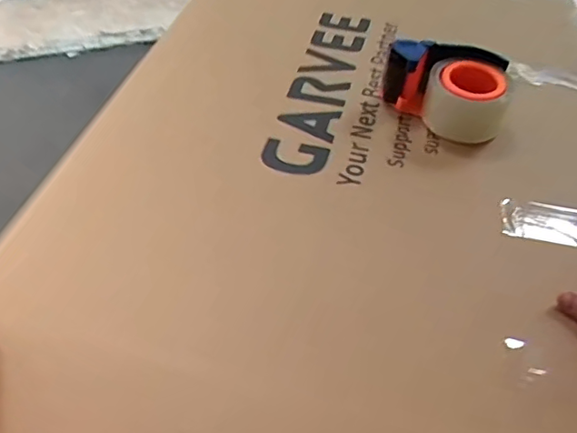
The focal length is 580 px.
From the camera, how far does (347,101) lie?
0.717 meters

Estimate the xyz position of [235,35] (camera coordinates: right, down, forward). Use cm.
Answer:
(-8.5, -29.1, 94.0)

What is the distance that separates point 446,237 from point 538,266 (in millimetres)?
94

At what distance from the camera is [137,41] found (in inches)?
45.74

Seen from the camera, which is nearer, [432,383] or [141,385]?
[141,385]

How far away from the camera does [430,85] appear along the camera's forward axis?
683 mm

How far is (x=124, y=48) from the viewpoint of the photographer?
114.3 cm

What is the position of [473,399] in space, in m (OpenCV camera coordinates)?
(0.157, 0.155, 0.493)

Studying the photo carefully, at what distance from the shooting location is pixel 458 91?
0.651 metres

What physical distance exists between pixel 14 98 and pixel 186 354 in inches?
28.22

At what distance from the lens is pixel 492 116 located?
652 mm

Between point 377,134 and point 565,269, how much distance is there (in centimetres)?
25.0

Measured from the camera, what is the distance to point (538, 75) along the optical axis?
772 millimetres

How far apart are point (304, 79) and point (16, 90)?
539 mm

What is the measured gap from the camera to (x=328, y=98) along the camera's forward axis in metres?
0.728

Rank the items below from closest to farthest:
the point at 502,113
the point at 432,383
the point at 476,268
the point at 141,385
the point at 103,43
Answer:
the point at 141,385 → the point at 432,383 → the point at 476,268 → the point at 502,113 → the point at 103,43

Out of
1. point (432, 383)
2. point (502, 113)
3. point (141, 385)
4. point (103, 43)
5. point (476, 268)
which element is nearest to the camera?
point (141, 385)

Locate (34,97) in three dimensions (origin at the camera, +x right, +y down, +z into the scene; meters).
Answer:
(-0.442, -0.207, 1.014)

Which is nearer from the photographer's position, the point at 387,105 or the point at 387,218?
the point at 387,218

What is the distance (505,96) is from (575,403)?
342 millimetres

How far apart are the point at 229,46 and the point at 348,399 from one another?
2.105 ft

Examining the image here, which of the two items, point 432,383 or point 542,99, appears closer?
point 432,383

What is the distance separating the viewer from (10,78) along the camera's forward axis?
1002 millimetres
